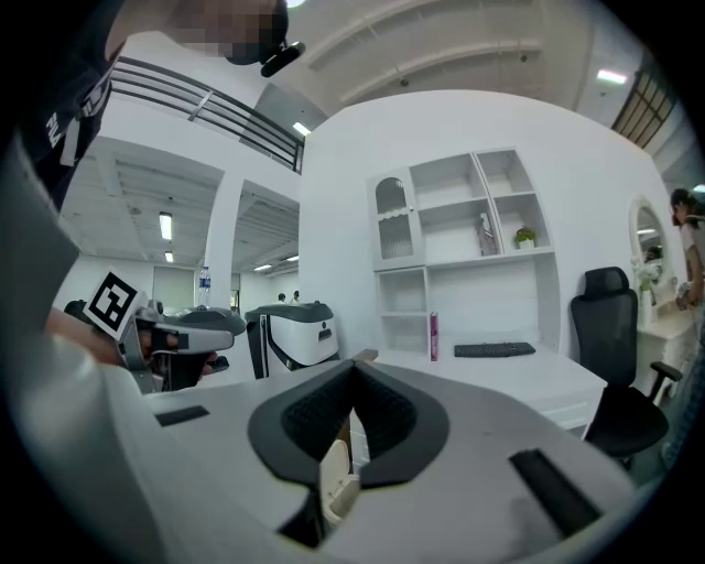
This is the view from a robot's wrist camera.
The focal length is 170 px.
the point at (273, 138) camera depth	83.5 inches.
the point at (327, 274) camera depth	67.5 inches.
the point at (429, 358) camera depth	31.8 inches.
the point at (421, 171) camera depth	38.9 inches.
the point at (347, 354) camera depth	58.9 inches.
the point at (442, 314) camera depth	42.0 inches.
